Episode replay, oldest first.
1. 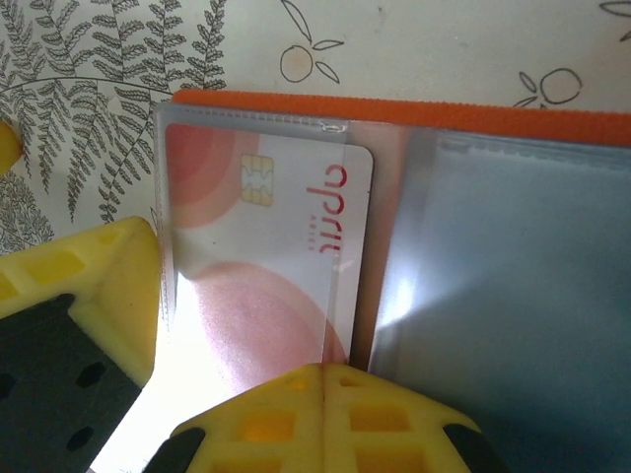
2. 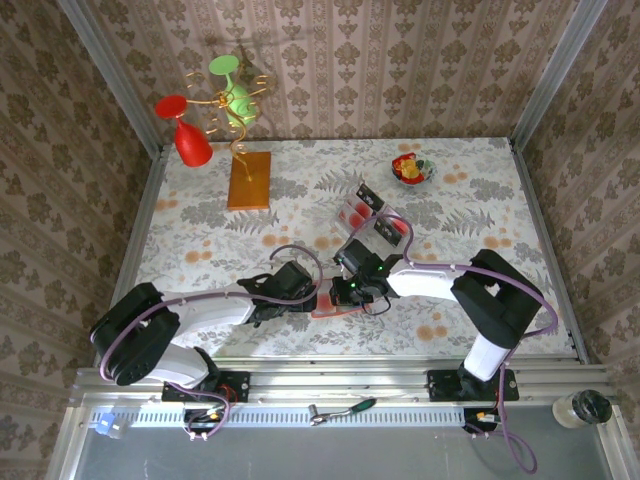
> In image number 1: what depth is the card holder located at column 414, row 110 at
7.5 cm
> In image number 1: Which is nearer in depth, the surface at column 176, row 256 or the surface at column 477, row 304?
the surface at column 477, row 304
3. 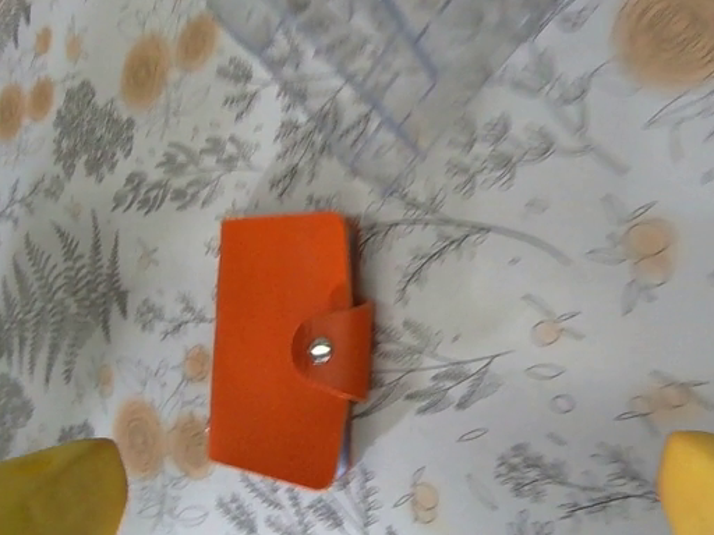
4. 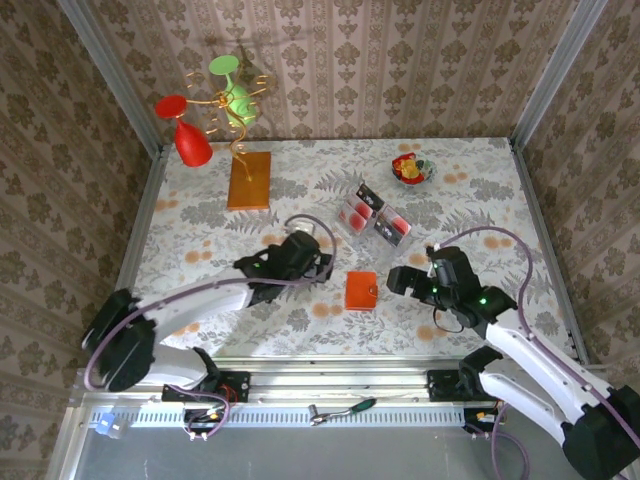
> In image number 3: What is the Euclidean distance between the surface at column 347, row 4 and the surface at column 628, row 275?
15.6 cm
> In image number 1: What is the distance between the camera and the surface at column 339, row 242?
8.6 cm
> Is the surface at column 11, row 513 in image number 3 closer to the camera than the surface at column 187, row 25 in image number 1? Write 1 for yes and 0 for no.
1
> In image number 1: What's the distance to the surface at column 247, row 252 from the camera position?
10.1 cm
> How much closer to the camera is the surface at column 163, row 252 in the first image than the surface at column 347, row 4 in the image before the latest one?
10.6 cm
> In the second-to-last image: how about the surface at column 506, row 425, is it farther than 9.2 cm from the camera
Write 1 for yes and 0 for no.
1
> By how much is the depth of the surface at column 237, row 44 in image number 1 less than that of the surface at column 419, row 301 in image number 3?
10.7 cm
